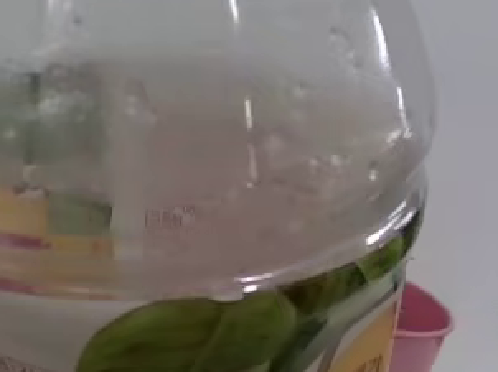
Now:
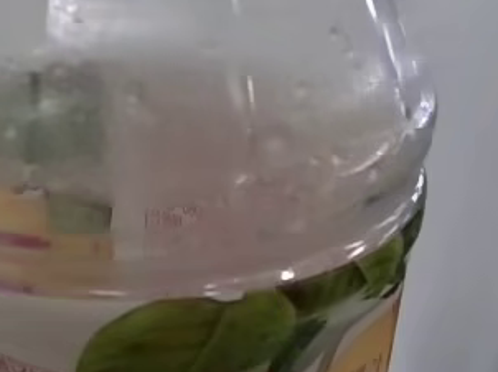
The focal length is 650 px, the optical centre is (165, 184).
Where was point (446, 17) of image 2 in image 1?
out of view
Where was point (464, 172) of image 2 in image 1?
out of view
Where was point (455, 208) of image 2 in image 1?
out of view
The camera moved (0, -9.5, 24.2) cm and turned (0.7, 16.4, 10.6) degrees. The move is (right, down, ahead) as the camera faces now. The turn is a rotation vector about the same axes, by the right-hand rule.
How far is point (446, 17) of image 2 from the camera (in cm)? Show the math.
Match in image 1: out of view, so can't triangulate
Depth ≈ 62.2 cm
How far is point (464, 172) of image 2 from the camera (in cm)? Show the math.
Match in image 1: out of view, so can't triangulate
Depth ≈ 75.5 cm
